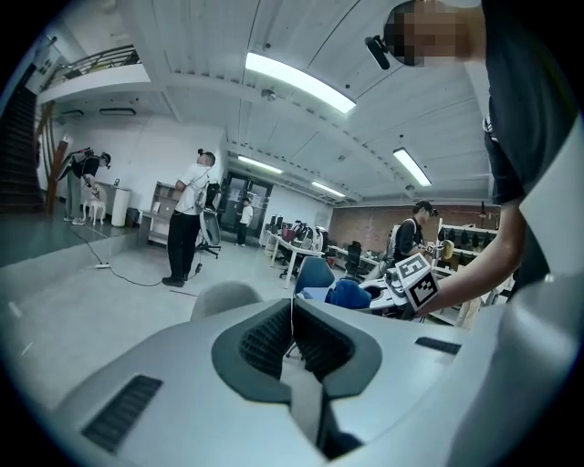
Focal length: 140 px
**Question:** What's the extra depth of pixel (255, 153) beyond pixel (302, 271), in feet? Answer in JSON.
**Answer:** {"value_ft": 7.7}

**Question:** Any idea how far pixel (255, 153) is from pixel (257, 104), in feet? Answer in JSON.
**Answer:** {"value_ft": 6.4}

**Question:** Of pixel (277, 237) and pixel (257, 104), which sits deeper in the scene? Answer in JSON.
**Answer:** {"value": "pixel (277, 237)"}

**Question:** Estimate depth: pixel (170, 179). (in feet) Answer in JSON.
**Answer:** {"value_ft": 7.6}

